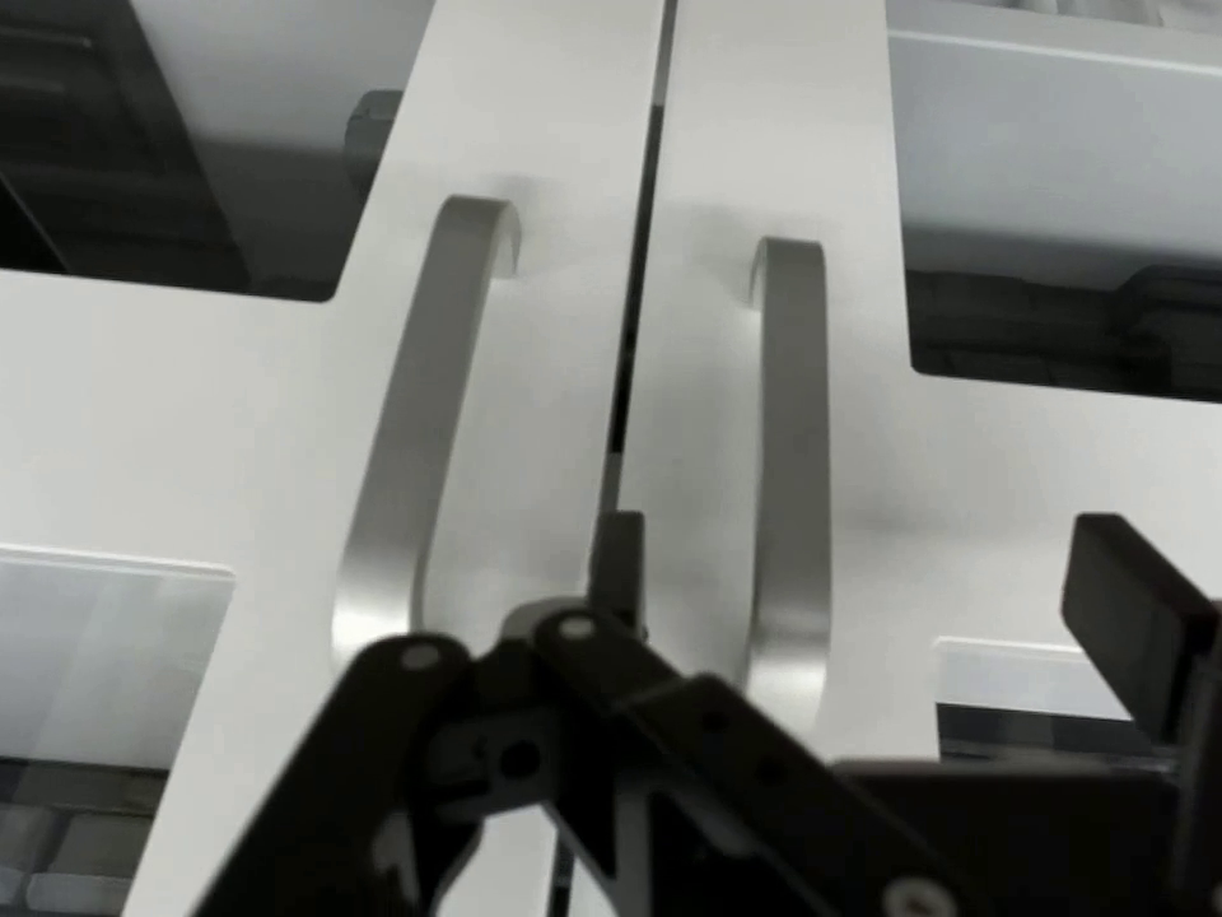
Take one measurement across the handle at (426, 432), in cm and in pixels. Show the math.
Actual size ≈ 1.4 cm
Opposite edges: (379, 420), (453, 440)
Apparent size = √((453 - 379)² + (440 - 420)²) = 77 px
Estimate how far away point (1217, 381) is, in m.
0.421
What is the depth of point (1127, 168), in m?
0.408
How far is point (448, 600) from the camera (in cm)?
17.3
